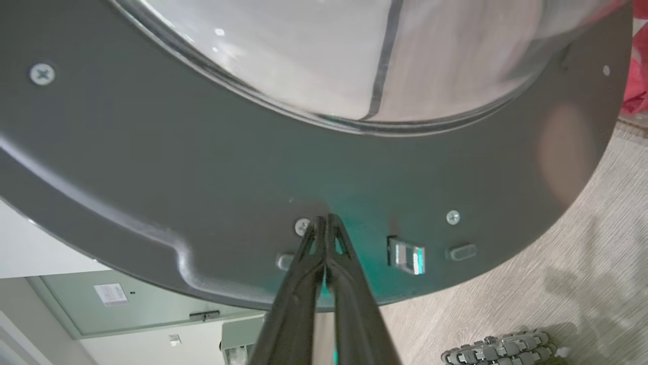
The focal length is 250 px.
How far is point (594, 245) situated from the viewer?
15.34 inches

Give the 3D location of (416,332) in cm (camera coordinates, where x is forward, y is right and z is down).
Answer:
(79.9, 31.1, 49.1)

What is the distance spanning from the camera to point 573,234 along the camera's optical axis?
418 mm

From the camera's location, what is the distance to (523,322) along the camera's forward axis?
0.496 m

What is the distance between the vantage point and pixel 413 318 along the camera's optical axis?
81.5 centimetres

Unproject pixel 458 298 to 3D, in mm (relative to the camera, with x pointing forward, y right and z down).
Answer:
(655, 367, 310)

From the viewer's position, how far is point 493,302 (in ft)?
1.846

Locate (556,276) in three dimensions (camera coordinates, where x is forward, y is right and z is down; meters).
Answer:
(0.443, 0.440, 0.174)

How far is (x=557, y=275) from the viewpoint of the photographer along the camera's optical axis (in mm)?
441

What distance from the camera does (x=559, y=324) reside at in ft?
1.427

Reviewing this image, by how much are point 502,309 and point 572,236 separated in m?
0.228

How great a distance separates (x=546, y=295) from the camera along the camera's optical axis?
0.458 m

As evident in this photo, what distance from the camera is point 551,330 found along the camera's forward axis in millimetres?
445
